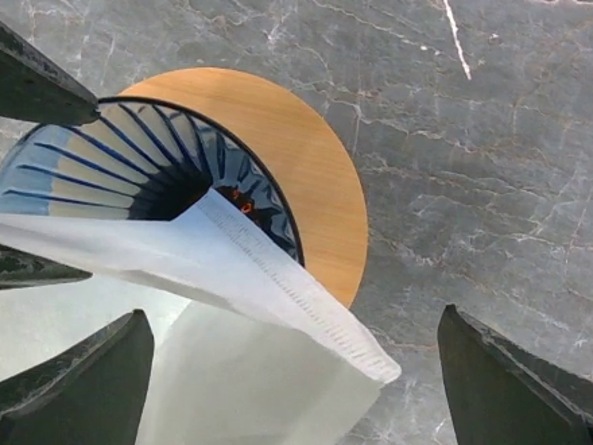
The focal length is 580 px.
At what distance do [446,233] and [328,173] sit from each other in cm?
11.5

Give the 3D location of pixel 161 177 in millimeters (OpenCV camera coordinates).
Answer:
(-41, -13, 176)

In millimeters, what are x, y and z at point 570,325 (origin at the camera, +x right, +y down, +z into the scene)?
(143, 54, 298)

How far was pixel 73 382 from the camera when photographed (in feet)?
0.315

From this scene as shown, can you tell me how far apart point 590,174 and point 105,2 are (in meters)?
0.265

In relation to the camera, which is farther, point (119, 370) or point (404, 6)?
point (404, 6)

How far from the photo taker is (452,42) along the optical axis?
297 mm

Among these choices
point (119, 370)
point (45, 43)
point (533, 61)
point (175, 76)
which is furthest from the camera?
point (45, 43)

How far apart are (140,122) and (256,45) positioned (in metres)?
0.155

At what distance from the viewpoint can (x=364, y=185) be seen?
11.98 inches

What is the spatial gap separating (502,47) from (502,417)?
23.9 centimetres

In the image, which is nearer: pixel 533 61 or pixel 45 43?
pixel 533 61

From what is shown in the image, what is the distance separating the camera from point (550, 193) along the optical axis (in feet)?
0.971

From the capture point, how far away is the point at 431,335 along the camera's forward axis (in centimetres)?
30.5

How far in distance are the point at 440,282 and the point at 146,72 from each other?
190mm

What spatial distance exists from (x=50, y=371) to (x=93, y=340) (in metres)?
0.019

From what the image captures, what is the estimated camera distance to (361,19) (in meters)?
0.301

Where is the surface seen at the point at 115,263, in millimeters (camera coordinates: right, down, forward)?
(-41, 9, 130)

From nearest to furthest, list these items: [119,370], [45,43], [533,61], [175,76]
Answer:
[119,370]
[175,76]
[533,61]
[45,43]

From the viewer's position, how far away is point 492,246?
0.300m

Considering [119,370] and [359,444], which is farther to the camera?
[359,444]

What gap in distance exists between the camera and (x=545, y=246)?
0.976ft

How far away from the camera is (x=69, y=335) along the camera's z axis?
0.495 ft
